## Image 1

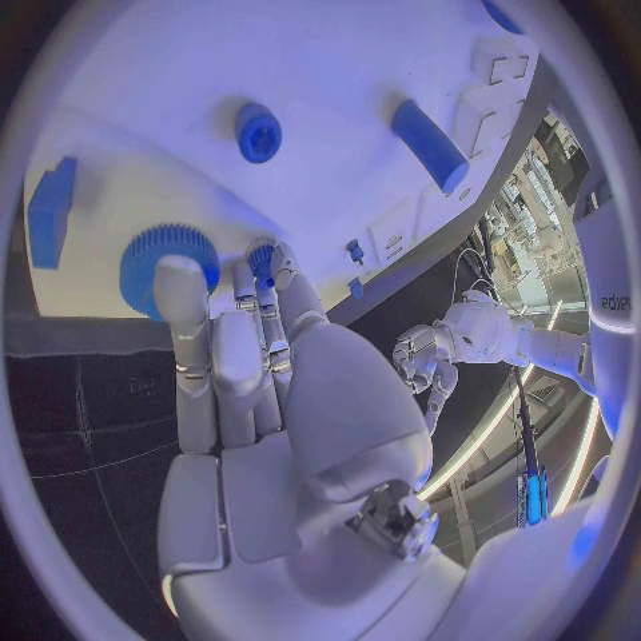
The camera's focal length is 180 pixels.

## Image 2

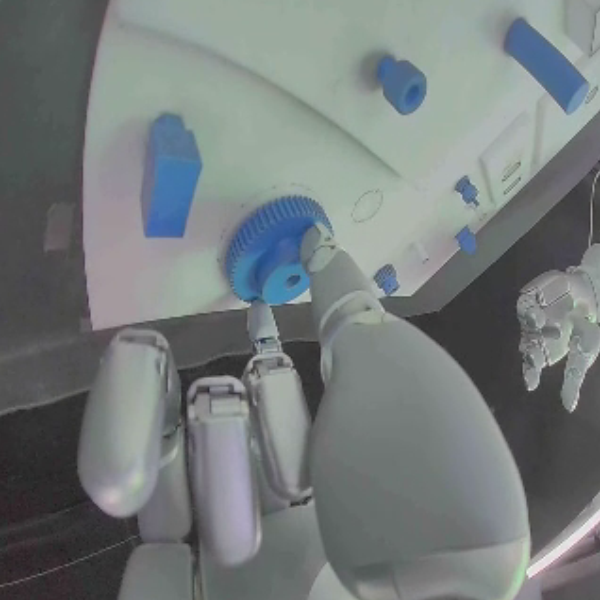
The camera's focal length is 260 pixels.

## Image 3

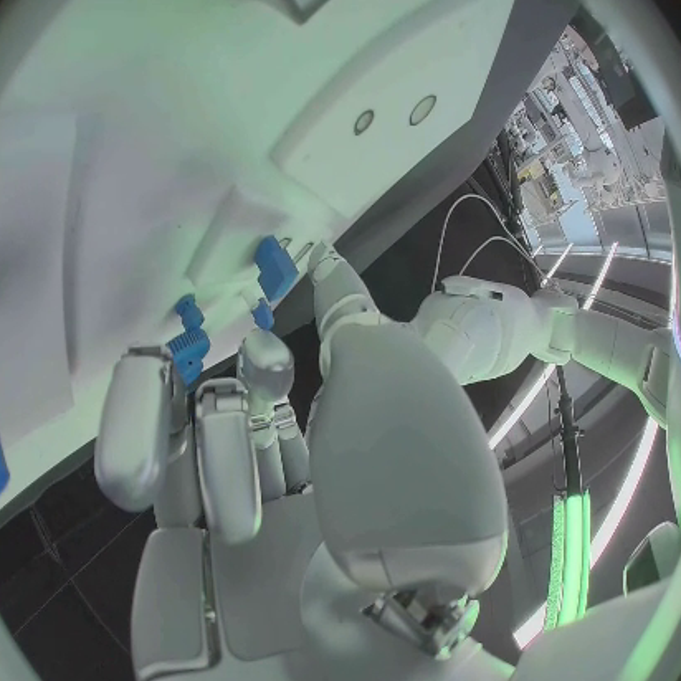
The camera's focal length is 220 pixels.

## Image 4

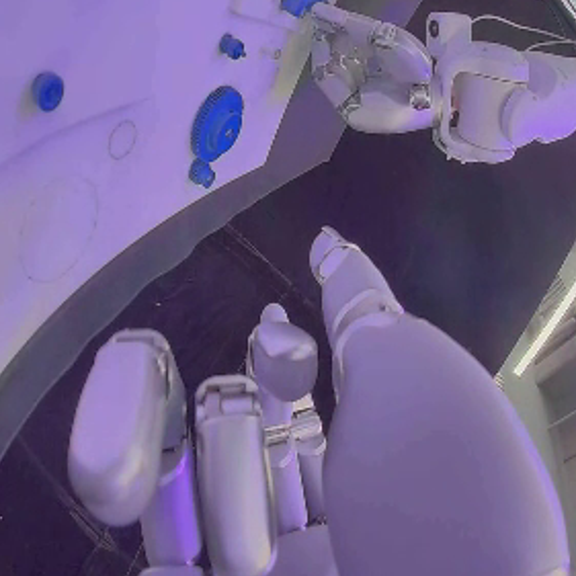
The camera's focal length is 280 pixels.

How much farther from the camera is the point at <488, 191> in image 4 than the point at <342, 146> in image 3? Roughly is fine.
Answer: 82 cm
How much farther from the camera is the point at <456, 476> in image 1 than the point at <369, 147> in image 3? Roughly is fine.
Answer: 149 cm
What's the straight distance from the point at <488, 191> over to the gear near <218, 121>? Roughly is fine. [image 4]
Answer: around 111 cm
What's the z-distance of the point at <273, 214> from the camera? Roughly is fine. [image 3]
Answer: around 11 cm
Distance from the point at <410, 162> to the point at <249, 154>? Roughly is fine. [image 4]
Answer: around 84 cm
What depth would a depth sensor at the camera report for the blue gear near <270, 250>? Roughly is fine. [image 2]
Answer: around 12 cm
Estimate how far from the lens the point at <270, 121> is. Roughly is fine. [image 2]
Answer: around 9 cm
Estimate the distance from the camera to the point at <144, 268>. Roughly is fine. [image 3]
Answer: around 7 cm
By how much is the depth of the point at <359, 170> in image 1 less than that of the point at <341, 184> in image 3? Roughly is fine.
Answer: 4 cm
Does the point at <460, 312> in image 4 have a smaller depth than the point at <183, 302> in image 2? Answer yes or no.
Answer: no
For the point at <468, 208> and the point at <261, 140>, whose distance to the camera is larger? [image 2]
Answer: the point at <468, 208>
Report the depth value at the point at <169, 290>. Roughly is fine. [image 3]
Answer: around 9 cm
